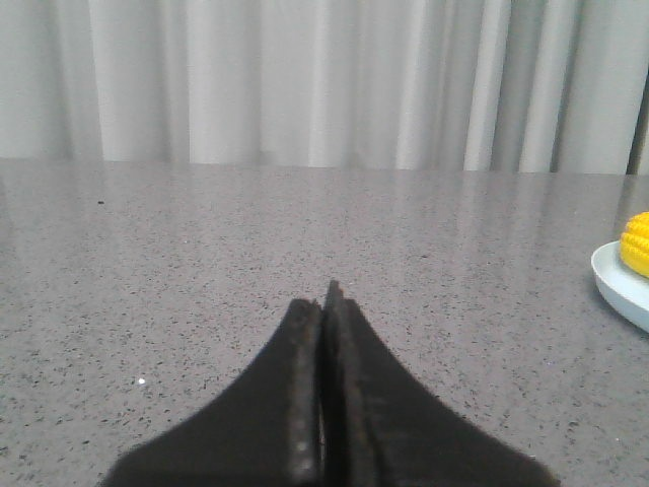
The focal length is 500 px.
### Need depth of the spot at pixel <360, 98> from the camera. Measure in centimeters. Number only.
73.7

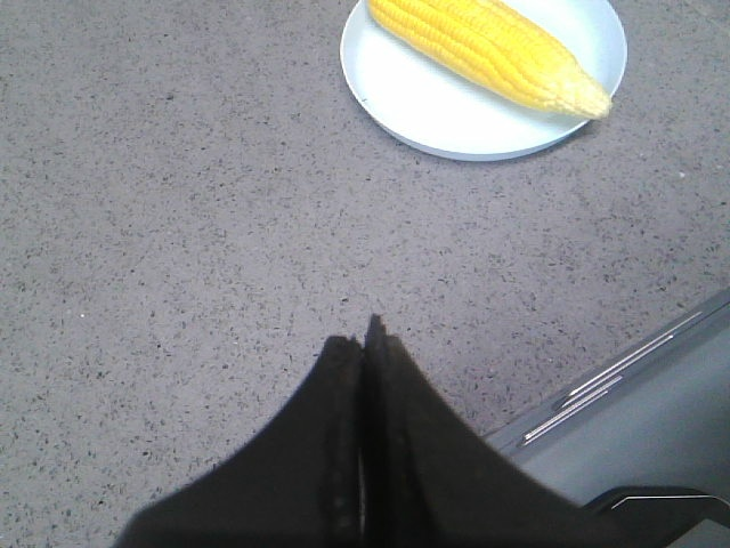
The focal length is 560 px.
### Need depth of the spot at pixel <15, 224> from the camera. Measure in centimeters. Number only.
35.3

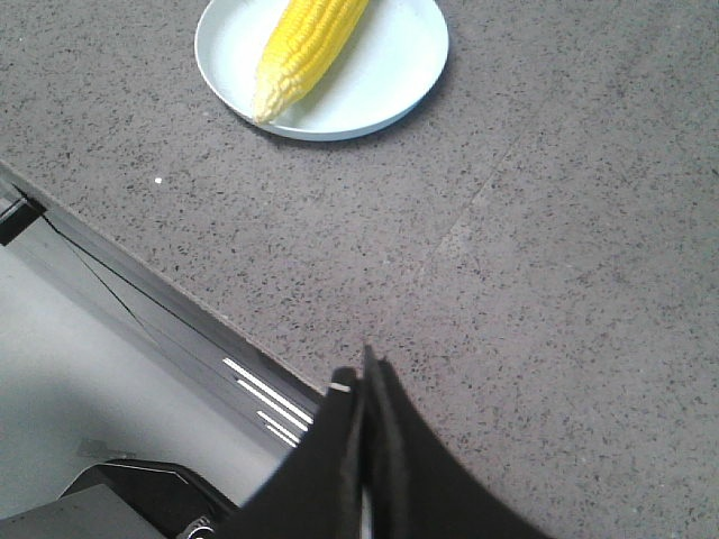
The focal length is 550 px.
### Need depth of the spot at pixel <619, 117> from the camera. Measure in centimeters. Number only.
40.2

